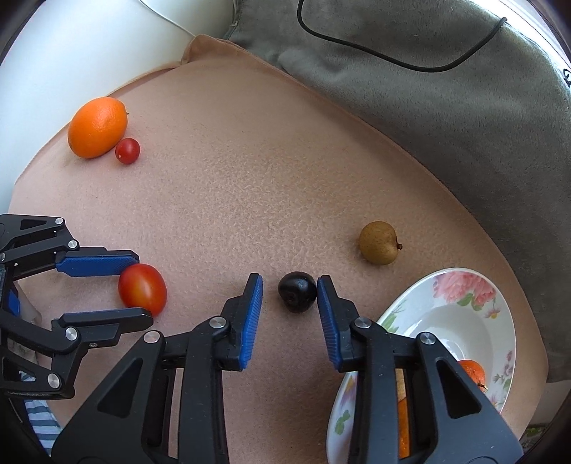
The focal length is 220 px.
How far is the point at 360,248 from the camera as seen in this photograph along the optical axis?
0.465 ft

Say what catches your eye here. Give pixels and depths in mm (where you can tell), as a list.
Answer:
- small dark fruit [297, 291]: 115 mm
- floral bowl [474, 296]

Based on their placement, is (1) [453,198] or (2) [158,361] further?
(1) [453,198]

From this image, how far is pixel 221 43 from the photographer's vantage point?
23.1cm

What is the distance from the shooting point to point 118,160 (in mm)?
151

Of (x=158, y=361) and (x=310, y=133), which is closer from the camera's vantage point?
(x=158, y=361)

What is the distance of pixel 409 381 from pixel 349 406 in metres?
0.046

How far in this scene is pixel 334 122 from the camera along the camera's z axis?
206 mm

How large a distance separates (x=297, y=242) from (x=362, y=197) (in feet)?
0.218

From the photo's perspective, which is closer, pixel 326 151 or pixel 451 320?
pixel 451 320

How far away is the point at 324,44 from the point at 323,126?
97mm

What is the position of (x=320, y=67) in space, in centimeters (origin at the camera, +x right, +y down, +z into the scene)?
(3.7, -17.3, 19.5)

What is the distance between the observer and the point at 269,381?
104 mm

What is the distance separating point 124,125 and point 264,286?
21.8cm

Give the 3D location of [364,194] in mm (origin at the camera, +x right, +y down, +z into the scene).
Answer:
(62, -25, 169)

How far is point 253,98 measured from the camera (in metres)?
0.217

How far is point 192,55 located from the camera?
25.3 cm

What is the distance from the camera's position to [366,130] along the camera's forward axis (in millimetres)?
199
